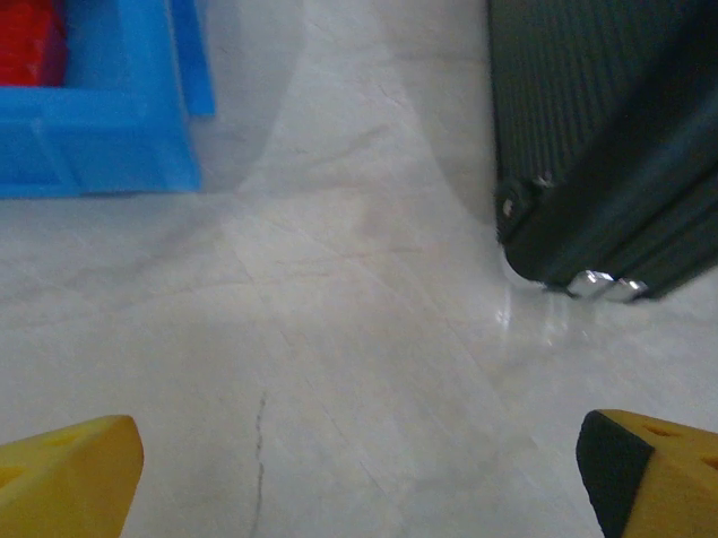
Q: How far is the spot at (x=467, y=319) from me, looking through this camera in inches?
A: About 6.8 inches from the camera.
Q: From where this photo was taken, how far away is the case at pixel (x=608, y=133) in inches?
A: It's 4.5 inches away.
Q: If I'm looking through this camera, how far away is the tray at pixel (x=101, y=156) in inches?
A: 5.4 inches, roughly.
